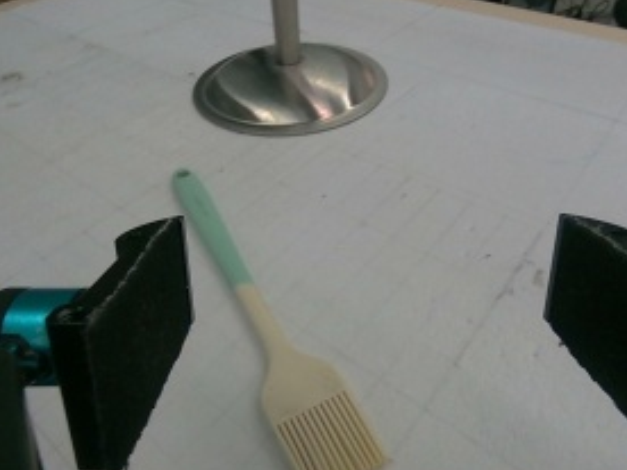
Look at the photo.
Report the depth value at the surface at <198, 137>. A rough figure will do.
Answer: about 331 mm
Of the two, the surface at <189, 194> and the surface at <589, 455>, which is closest to the camera?
Answer: the surface at <589, 455>
The surface at <189, 194> to the surface at <360, 366>, how far? A rough figure will do.
Answer: about 144 mm
What is the distance between the camera and the surface at <71, 3>? A rough figure will do.
Answer: about 547 mm
What depth does the camera see the surface at <360, 366> at? A rough figure will do.
Answer: about 200 mm
The surface at <553, 44>: more than 240 mm from the lens or not? (yes/no)
Answer: yes
I'd like to know the distance between the surface at <614, 421> and the surface at <553, 44>. A rough figure will do.
Answer: about 338 mm
